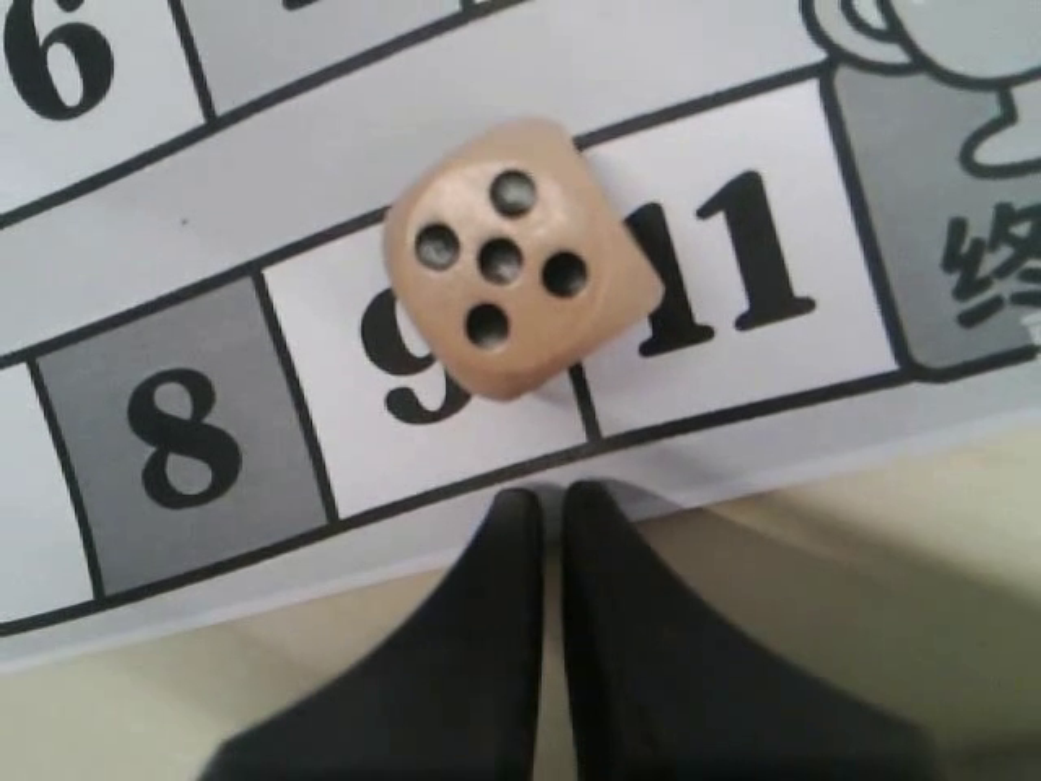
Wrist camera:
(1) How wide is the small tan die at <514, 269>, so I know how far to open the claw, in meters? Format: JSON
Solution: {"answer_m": 0.028}
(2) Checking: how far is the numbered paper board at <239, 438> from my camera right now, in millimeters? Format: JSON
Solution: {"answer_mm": 137}
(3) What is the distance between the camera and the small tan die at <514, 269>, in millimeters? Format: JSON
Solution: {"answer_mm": 98}
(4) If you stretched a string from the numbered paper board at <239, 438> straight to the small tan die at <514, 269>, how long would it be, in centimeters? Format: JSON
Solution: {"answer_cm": 6.6}
